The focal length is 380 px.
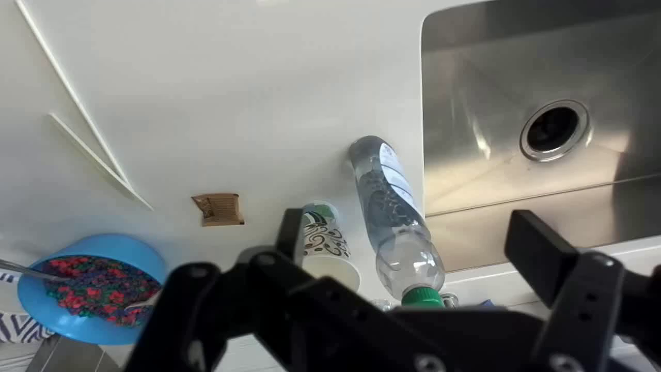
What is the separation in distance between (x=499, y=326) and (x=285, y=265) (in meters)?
0.060

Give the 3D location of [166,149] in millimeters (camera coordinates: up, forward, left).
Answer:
(42, 422, 186)

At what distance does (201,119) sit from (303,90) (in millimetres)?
114

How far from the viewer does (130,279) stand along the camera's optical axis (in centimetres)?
49.1

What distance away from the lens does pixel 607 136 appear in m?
0.686

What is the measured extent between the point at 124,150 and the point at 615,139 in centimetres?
79.5

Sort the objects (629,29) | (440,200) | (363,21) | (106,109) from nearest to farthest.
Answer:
1. (363,21)
2. (106,109)
3. (629,29)
4. (440,200)

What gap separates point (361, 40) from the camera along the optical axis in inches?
14.55

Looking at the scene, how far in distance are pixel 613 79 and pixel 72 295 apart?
0.868m

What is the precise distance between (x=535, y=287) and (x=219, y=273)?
111mm

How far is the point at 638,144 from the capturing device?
0.700m

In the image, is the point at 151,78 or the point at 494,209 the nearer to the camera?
the point at 151,78

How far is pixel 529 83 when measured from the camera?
24.29 inches

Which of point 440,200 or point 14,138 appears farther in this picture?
point 440,200

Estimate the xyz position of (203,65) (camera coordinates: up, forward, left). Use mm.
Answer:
(120, 371, 127)

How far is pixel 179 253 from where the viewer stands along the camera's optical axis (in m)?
0.517

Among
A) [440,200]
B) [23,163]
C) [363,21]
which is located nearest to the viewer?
[363,21]

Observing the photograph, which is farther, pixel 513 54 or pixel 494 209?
pixel 494 209

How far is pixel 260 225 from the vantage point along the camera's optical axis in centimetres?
49.8

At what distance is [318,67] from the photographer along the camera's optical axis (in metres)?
0.382

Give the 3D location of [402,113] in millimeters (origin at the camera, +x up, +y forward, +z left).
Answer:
(82, 420, -76)

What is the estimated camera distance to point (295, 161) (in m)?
0.445

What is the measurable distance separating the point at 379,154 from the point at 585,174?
0.549 m
